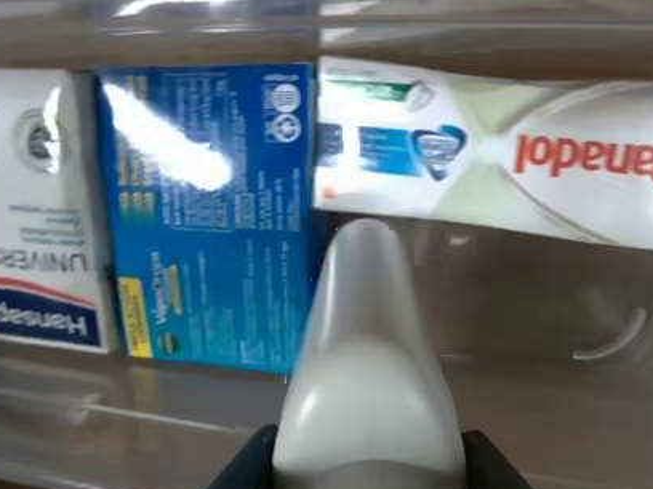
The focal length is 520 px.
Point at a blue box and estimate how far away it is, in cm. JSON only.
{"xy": [205, 127], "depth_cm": 17.5}
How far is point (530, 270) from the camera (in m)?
0.20
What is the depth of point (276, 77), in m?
0.17
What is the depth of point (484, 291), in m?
0.21
